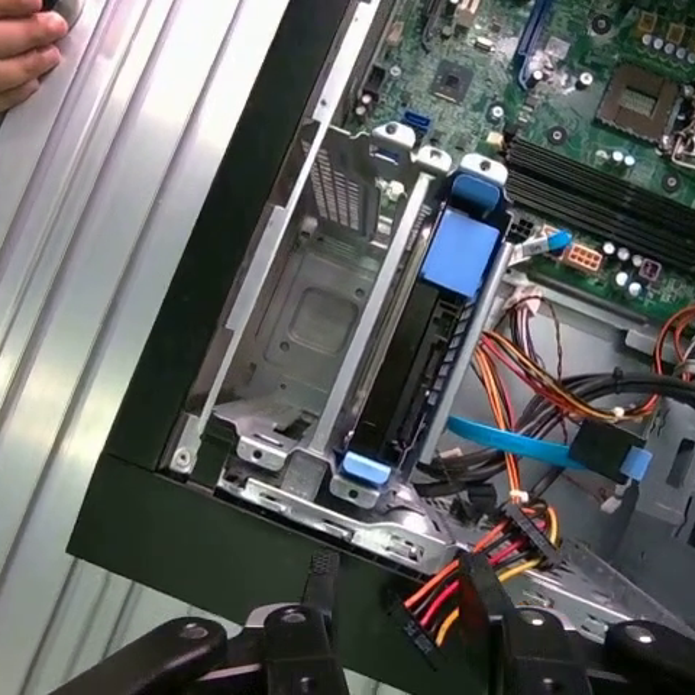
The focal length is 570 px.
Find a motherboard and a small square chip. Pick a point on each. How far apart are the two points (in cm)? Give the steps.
Motherboard: pixel (584, 93), depth ≈ 35.2 cm
Small square chip: pixel (452, 78), depth ≈ 35.0 cm
Difference in the image plane ≈ 8.3 cm
Depth difference = 35.2 - 35.0 = 0.2 cm
Distance = √(difference in the image plane² + depth difference²) = √(8.3² + 0.2²) = 8.3 cm
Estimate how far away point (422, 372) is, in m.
0.209
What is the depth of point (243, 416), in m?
0.230
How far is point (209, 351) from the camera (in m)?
0.190
